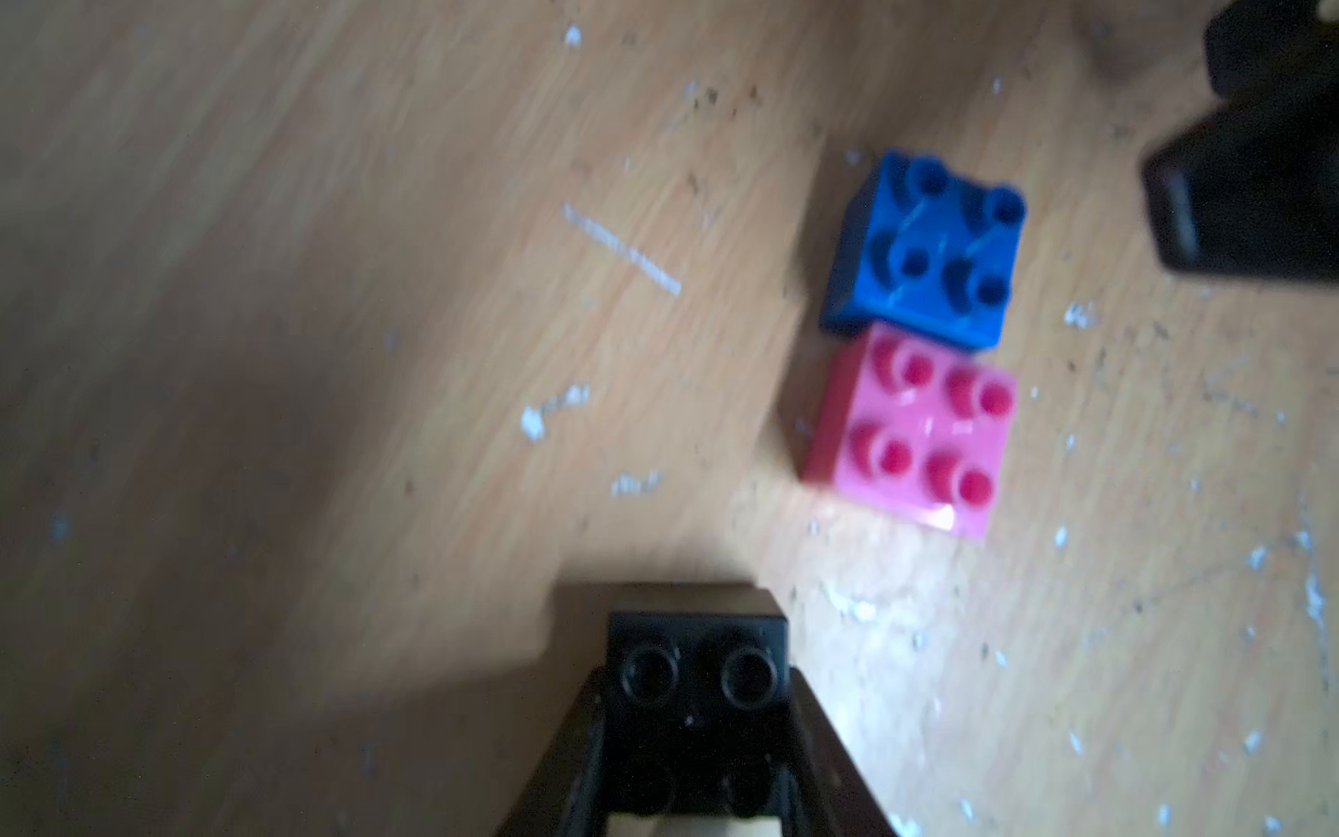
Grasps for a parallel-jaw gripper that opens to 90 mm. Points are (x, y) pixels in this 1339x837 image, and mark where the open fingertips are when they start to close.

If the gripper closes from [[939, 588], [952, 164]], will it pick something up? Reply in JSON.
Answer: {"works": true}

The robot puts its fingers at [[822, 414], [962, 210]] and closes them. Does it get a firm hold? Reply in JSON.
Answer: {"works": false, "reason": "finger_hits_object"}

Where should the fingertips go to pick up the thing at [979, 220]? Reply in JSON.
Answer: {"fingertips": [[778, 304], [1016, 316]]}

